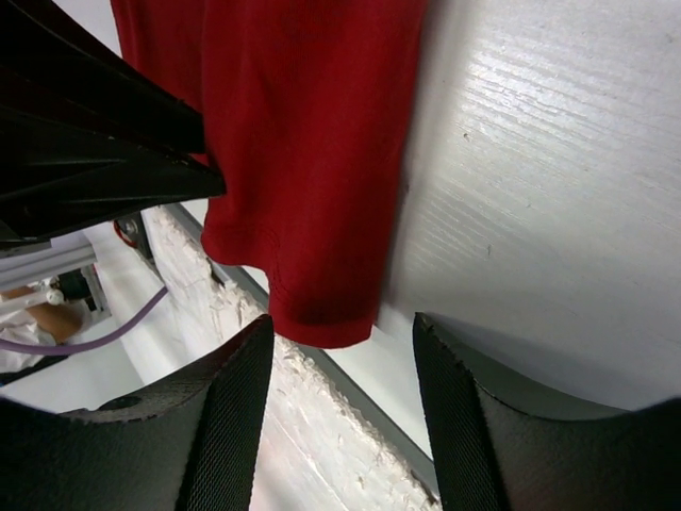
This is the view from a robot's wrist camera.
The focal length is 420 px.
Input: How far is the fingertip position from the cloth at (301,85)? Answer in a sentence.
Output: It's 0.077m.
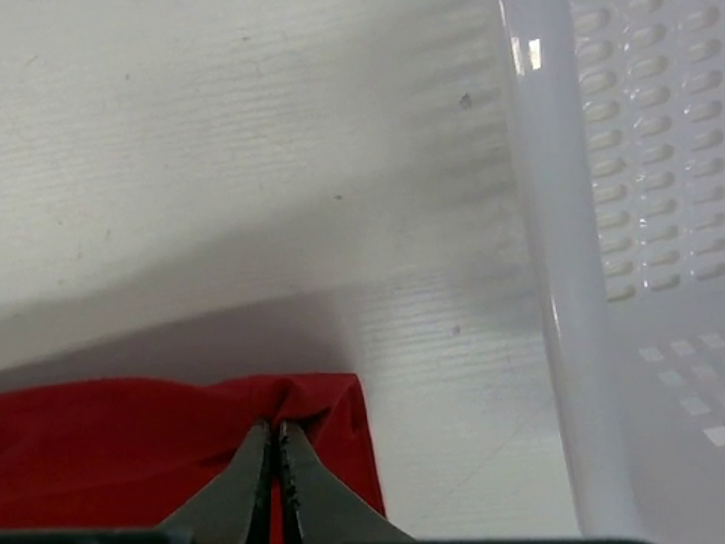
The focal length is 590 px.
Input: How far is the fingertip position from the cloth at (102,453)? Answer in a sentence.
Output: It's 0.119m.
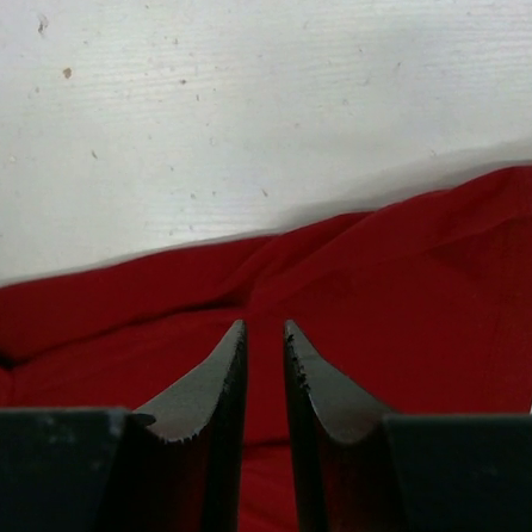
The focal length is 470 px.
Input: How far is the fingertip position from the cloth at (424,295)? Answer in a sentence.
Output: It's 0.139m.
